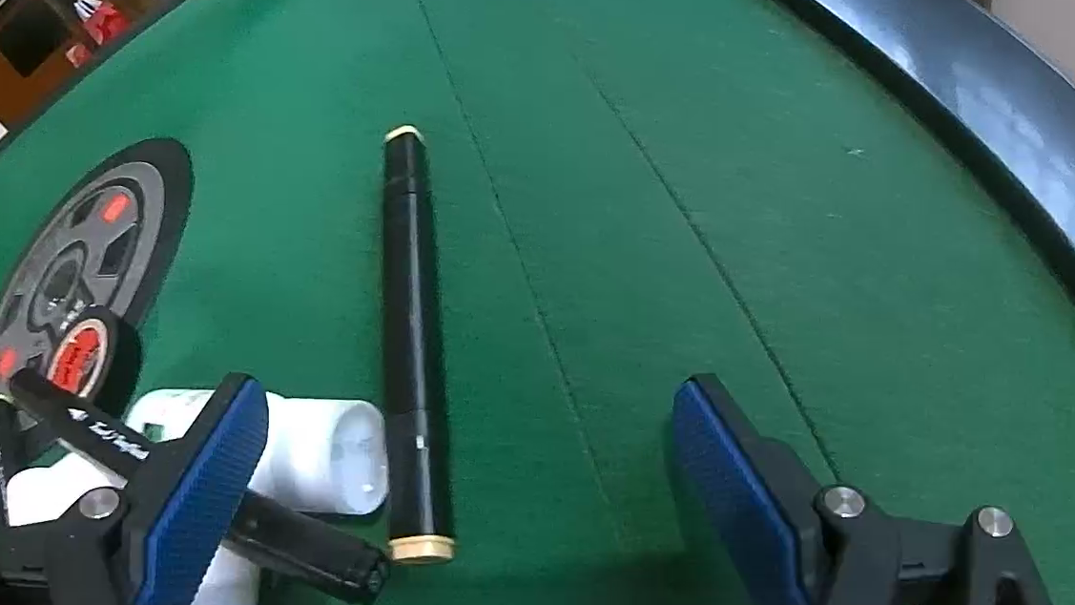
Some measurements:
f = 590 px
Q1. If a person looks straight into the lens, is the disc on their right side relative to the white bottles at column 323, row 452?
A1. Yes

Q2. If a cursor that belongs on the disc sat on the white bottles at column 323, row 452 instead, which way would it be off, left or right?
A2. Right

Q3. In a depth map coloured red for near and blue for far, would the white bottles at column 323, row 452 be bluer than the disc?
A3. No

Q4. Hit the tape from its right side, as seen in the image: would it move toward the picture's middle?
A4. No

Q5. Suppose the lens faces north horizontally: is the tape more to the west or east of the image centre?
A5. West

